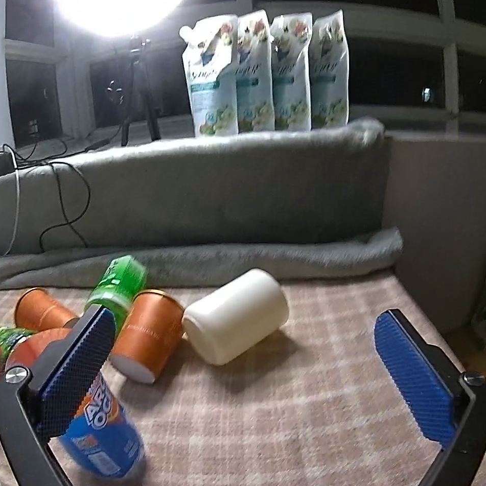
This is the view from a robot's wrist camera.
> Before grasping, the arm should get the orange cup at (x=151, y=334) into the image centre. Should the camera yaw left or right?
Left.
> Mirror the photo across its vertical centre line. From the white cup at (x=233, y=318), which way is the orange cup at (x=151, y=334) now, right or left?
Right.
